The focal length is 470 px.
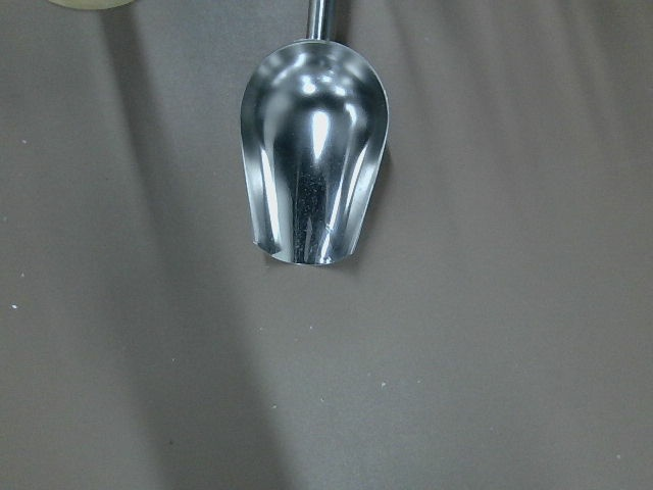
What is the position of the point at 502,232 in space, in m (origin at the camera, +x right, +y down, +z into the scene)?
(0.127, -0.008, 0.342)

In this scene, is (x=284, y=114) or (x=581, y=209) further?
(x=581, y=209)

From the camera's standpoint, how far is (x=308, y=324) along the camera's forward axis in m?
0.339

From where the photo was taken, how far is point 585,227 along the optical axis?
1.125 ft

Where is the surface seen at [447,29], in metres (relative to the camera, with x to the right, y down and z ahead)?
(0.087, -0.156, 0.344)

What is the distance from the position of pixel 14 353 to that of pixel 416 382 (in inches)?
11.36

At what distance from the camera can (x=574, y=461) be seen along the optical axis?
34.0 centimetres

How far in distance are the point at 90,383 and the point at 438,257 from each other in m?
0.265

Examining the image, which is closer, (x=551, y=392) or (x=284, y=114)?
(x=284, y=114)

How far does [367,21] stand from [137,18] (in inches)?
6.58

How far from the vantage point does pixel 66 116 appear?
339 millimetres

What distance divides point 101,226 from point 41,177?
2.20 inches

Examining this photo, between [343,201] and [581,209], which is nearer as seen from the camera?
[343,201]

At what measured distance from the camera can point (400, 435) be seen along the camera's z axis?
33.9 cm

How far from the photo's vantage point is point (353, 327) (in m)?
0.340

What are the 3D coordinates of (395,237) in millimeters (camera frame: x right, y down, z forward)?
(49, -4, 341)

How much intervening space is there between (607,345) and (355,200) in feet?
0.699

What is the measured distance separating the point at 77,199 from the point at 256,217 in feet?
0.442

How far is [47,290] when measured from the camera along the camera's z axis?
0.337m

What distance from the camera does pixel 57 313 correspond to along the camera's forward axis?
0.337m

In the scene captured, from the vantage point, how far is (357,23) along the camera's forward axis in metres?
0.343
